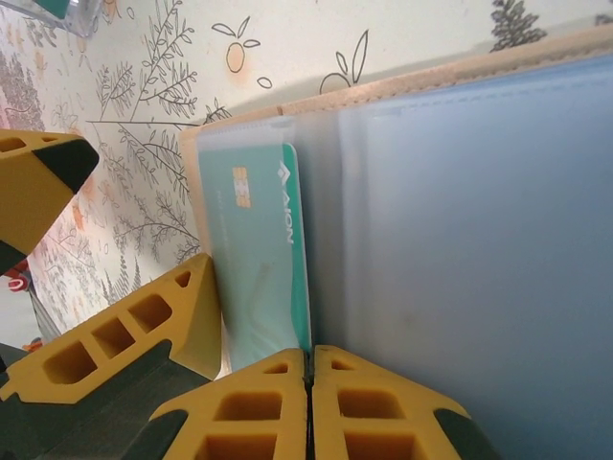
(1) Tell me the distance between the camera and the teal credit card near <260, 249>. Report lengths in cm. Leave out the unit.
Solution: 10.6
(2) Please give distance of the spot at pixel <14, 300> from the teal credit card near <260, 249>. Report lengths in cm. Leave out the unit.
Solution: 70.3
(3) How far is the spot at pixel <14, 300> from where the picture was taken, in cm? Leave out the unit.
Solution: 61.7
(4) For this image, determine the depth of the spot at pixel <109, 381>. Report lengths in cm. Leave out the unit.
Solution: 9.5
(5) Depth reading at the spot at pixel <485, 23>, in cm? Leave out the unit.
Solution: 6.2
(6) how far is it the spot at pixel <110, 70> to the spot at pixel <333, 273>
Report lengths in cm. Leave out the unit.
Solution: 15.0
